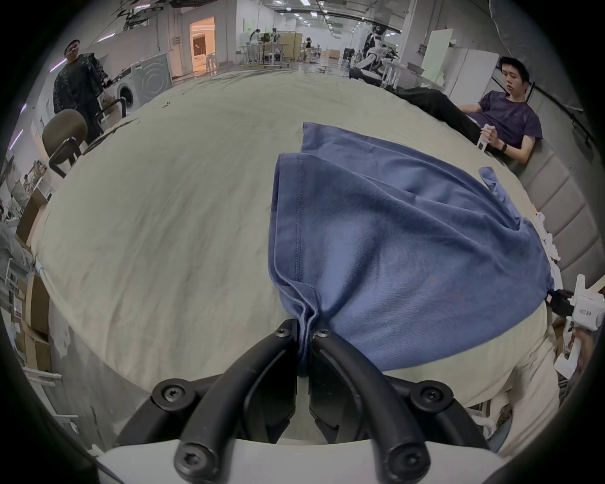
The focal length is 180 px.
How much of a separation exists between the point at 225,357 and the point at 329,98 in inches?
20.16

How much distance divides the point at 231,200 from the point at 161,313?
112mm

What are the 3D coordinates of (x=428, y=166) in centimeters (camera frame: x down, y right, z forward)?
(-11.5, 18.9, 21.1)

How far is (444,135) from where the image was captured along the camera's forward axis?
1.252 feet

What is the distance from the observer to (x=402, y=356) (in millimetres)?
108

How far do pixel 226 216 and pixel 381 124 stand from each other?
1.150ft

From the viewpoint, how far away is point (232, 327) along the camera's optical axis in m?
0.102

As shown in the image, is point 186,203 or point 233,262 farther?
point 186,203

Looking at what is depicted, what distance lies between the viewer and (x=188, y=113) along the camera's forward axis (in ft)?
0.903

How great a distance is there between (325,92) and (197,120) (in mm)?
353

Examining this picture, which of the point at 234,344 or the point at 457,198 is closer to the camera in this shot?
the point at 234,344

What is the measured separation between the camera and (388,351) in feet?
0.355

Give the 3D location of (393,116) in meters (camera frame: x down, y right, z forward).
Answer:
(-0.331, 0.237, 0.353)

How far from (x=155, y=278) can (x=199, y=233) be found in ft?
0.176

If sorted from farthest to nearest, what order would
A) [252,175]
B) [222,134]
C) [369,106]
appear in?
[369,106], [222,134], [252,175]

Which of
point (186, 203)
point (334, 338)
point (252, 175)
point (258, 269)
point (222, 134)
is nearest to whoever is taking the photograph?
point (334, 338)

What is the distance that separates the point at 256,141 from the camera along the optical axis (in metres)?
0.207

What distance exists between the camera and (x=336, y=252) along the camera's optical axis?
0.434 feet

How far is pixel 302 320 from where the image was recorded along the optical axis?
0.333 feet

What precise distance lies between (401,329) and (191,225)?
0.192 metres

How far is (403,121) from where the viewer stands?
1.136 feet

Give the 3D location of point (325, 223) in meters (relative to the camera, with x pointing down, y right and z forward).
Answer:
(-0.015, 0.019, 0.145)

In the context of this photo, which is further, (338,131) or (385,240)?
(338,131)
